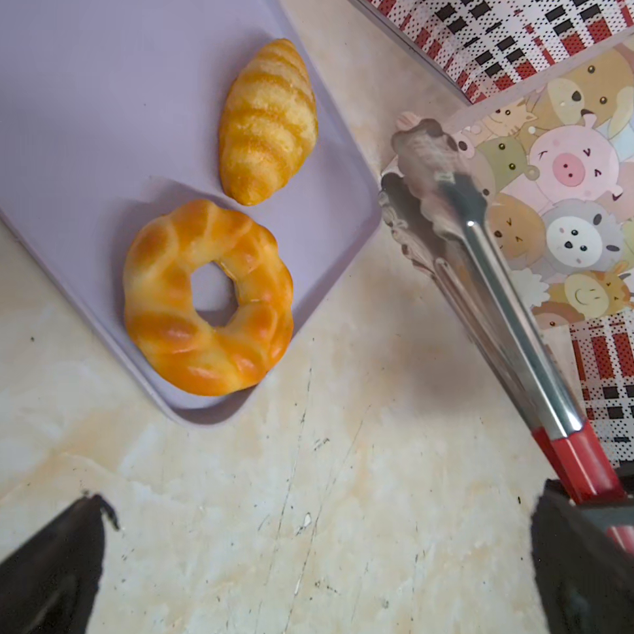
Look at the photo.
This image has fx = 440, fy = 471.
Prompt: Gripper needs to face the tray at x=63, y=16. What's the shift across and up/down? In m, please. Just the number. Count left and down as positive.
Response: [0.139, -0.097]

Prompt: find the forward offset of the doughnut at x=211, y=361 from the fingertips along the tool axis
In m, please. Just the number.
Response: 0.122

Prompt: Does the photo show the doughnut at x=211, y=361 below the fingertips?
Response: no

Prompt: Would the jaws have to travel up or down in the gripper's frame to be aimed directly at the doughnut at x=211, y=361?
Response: down

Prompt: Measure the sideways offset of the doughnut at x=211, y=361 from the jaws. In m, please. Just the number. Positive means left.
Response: 0.053

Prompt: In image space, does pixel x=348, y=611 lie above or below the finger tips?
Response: below

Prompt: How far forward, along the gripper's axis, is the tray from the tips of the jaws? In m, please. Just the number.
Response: 0.218

